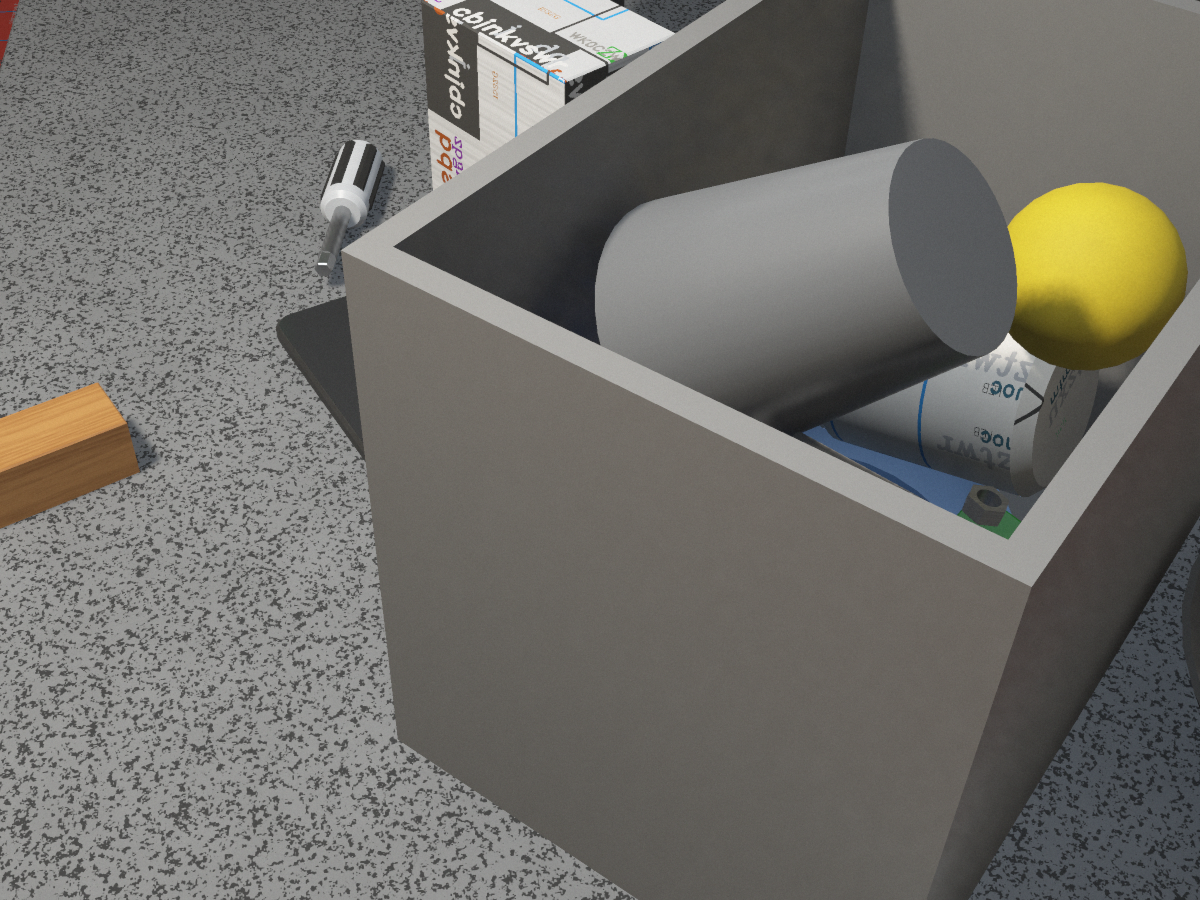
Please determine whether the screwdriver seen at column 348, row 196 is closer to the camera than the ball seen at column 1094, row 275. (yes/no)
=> No
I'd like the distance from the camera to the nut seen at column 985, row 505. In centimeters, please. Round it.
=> 48 cm
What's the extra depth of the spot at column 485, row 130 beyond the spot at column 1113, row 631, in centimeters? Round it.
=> 10 cm
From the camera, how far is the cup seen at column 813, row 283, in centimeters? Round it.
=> 41 cm
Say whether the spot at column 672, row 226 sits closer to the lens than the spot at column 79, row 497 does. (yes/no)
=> Yes
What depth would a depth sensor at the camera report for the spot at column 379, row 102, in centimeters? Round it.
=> 89 cm
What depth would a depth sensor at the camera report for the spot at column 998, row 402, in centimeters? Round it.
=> 53 cm
